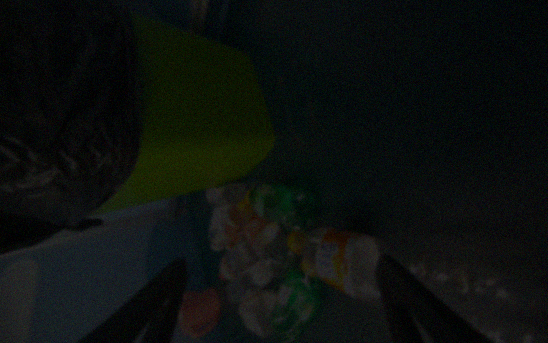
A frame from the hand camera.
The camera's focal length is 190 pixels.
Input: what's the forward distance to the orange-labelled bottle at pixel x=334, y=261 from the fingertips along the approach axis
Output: around 7.9cm
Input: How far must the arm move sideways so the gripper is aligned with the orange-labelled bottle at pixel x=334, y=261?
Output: right by 6.9cm
